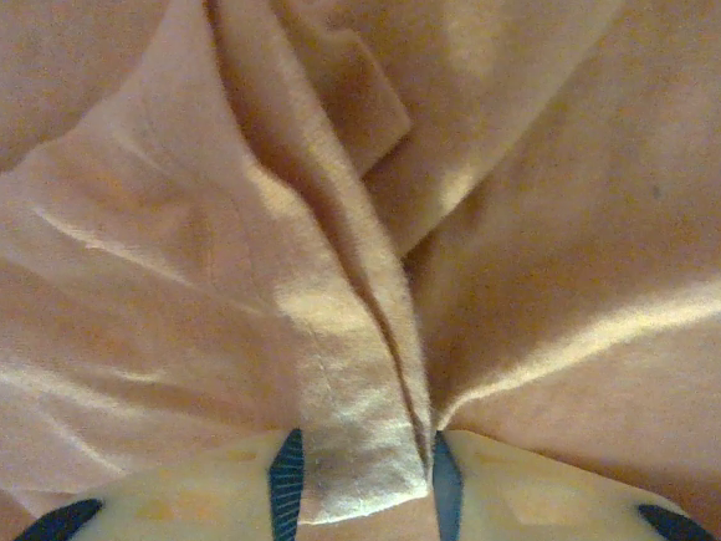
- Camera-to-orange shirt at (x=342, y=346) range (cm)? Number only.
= 8.7
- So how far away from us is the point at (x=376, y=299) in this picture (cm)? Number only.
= 8.5
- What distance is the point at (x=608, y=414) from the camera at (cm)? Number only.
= 10.1
